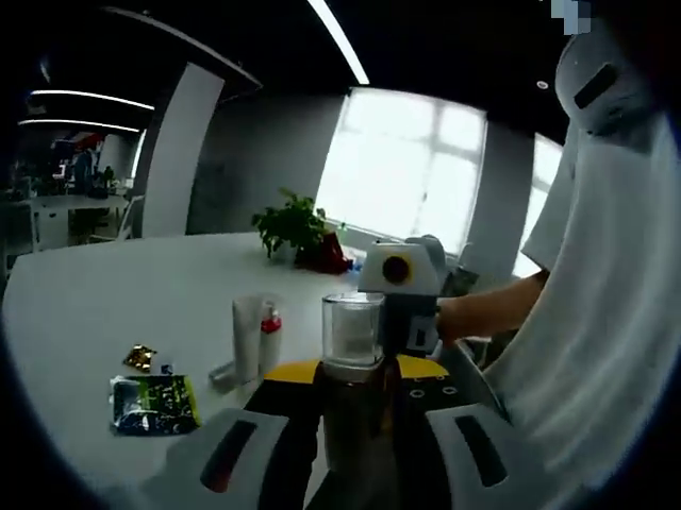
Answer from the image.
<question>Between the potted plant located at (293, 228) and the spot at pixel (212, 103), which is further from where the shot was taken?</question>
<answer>The spot at pixel (212, 103)</answer>
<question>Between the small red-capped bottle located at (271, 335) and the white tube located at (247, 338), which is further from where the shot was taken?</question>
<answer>The small red-capped bottle</answer>
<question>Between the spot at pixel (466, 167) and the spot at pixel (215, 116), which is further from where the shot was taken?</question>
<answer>The spot at pixel (215, 116)</answer>
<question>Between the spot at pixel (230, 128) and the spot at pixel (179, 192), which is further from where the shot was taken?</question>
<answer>The spot at pixel (230, 128)</answer>
